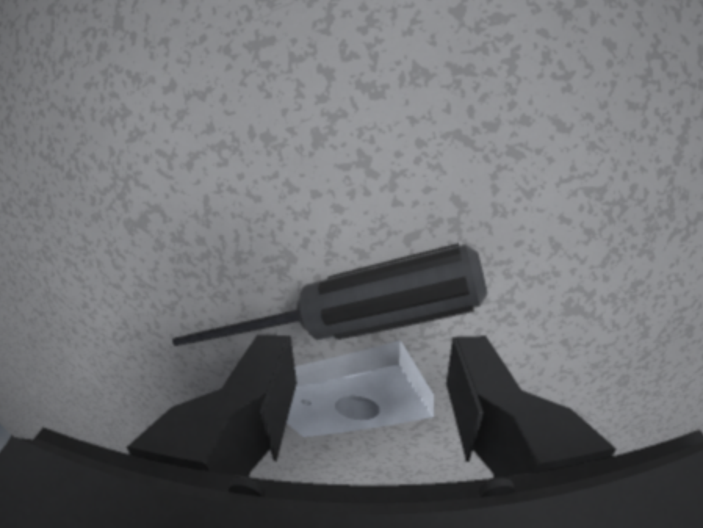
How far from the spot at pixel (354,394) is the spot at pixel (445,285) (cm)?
6.9

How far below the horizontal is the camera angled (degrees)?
55

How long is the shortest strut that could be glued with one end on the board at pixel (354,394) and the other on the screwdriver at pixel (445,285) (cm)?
2.0

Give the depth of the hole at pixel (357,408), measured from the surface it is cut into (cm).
1.1

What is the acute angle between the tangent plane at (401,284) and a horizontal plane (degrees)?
53

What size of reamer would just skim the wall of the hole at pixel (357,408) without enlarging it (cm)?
1.9

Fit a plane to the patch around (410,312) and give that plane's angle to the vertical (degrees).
82

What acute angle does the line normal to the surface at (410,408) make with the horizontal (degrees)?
90

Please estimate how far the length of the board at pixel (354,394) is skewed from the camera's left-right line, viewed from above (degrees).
28

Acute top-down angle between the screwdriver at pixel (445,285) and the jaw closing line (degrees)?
21

